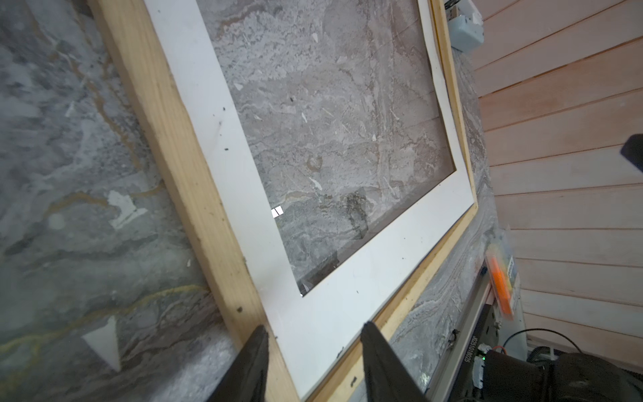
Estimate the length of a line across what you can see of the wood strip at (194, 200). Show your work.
True span ≈ 1.8 cm
Edges: (176, 208), (216, 191)
Apparent span = sqrt((216 - 176)^2 + (208 - 191)^2) = 43 px
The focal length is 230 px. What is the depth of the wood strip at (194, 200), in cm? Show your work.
Distance from the camera = focal length * true span / apparent span = 230 * 1.8 / 43 = 9.6 cm
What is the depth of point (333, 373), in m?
0.144
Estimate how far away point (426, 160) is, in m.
0.263
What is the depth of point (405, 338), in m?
0.218
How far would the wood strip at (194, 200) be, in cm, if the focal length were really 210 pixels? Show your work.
Distance from the camera = focal length * true span / apparent span = 210 * 1.8 / 43 = 8.8 cm
